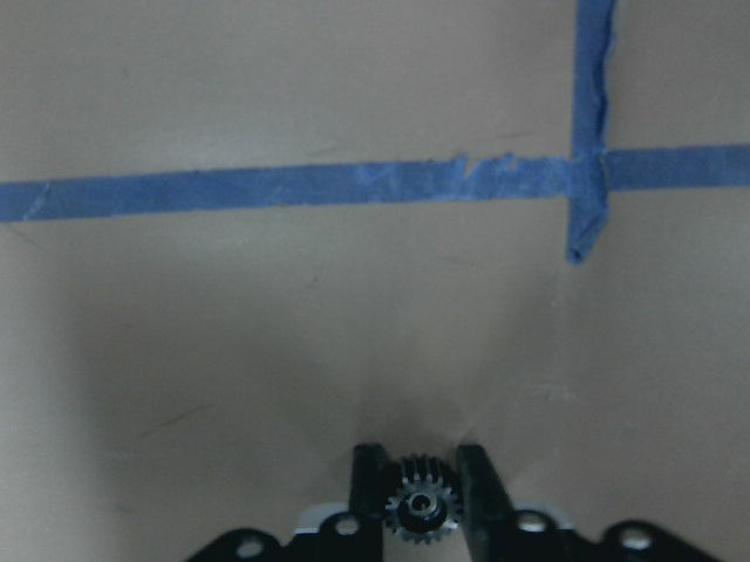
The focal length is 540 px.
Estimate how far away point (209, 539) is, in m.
0.160
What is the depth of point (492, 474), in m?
0.138
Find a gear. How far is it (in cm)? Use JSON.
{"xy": [423, 508], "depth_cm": 14.9}
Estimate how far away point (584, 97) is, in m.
0.128
